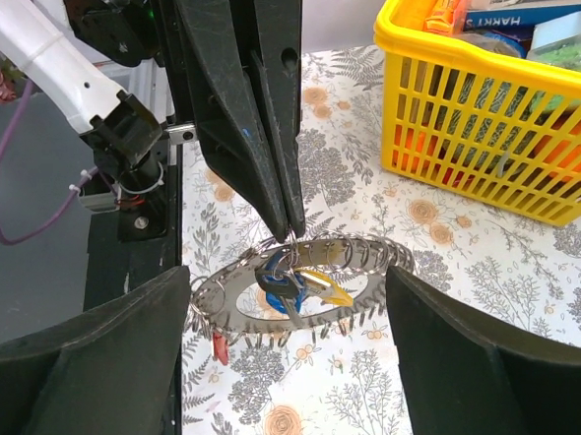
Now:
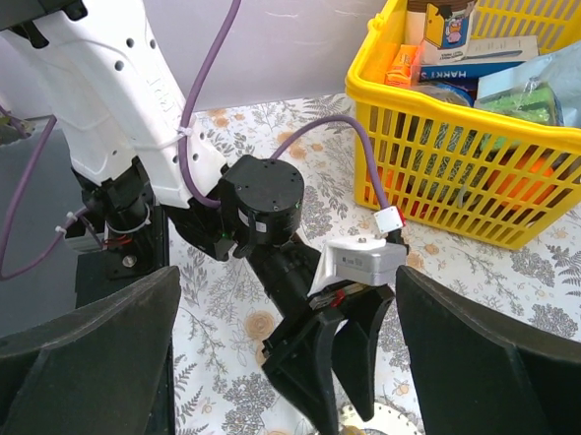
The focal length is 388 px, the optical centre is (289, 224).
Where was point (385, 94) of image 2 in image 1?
[419, 43]
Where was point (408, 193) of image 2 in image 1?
[441, 159]
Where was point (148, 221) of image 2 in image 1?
[161, 182]
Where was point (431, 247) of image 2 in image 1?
[463, 219]
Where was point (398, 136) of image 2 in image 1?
[433, 93]
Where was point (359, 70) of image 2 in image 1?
[392, 14]
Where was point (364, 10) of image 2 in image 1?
out of view
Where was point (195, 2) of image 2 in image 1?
out of view
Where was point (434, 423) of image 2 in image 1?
on the gripper
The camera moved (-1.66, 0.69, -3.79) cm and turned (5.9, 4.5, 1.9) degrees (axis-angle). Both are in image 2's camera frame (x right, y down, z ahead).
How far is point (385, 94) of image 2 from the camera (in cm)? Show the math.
In image 1: (419, 43)
Lens distortion: small
With the camera's turn undone = (419, 43) rotated by (-5.9, -4.5, -1.9) degrees = (376, 89)
Disparity in x = 376 - 385 = -9 px, too small to triangulate
Depth by eye ≈ 41.4 cm
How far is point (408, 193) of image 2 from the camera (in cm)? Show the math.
In image 1: (441, 159)
Lens distortion: small
With the camera's turn undone = (441, 159) rotated by (-5.9, -4.5, -1.9) degrees = (404, 196)
Disparity in x = 404 - 408 = -4 px, too small to triangulate
Depth by eye ≈ 55.2 cm
